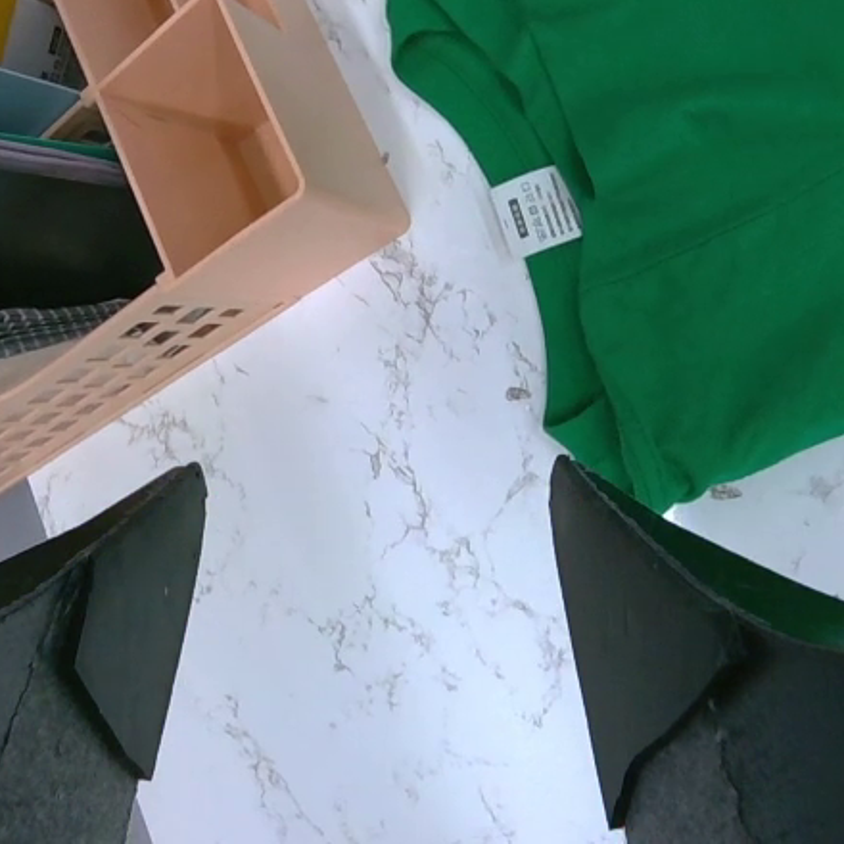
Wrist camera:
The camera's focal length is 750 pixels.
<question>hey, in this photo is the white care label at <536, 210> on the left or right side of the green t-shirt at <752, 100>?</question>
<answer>Left.</answer>
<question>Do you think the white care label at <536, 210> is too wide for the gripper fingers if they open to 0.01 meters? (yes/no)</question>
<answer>Yes.</answer>
